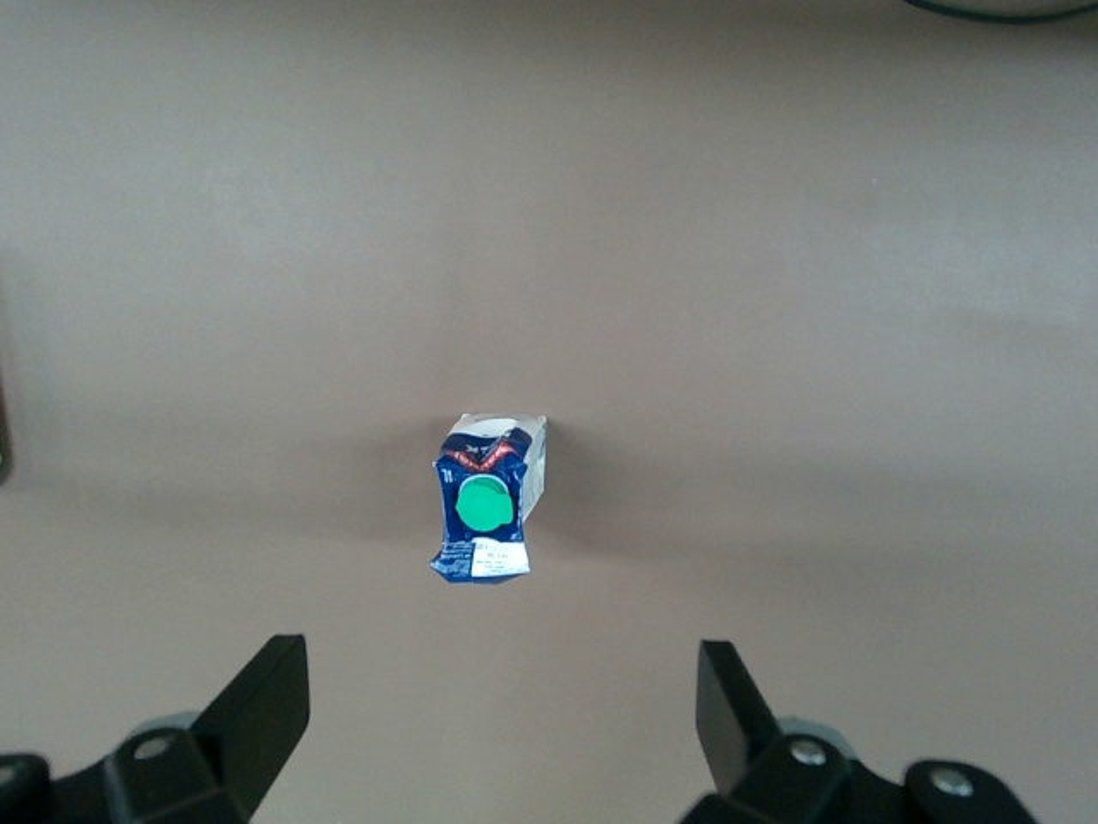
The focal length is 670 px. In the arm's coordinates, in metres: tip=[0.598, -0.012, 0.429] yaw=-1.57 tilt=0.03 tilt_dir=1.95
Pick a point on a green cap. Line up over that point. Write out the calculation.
Green cap: at (486, 507)
Spot straight below the gripper: (550, 420)
Offset right in the picture ≈ -0.036 m
Offset up in the picture ≈ -0.028 m
Picture right, in the arm's axes = (cos(yaw), sin(yaw)) = (cos(-1.57), sin(-1.57)) = (0.001, -1.000)
Picture up, in the arm's axes = (-sin(yaw), cos(yaw)) = (1.000, 0.001)
Move = offset right × picture right + offset up × picture up = -0.036 × (0.001, -1.000) + (-0.028) × (1.000, 0.001) = (-0.028, 0.036) m
Target = tip + move = (0.598, -0.012) + (-0.028, 0.036) = (0.570, 0.024) m
Distance to move = √((-0.028)² + 0.036²) = 0.046 m
Lined up to begin with (within 0.02 m)? 0.046 ≥ 0.02, so no
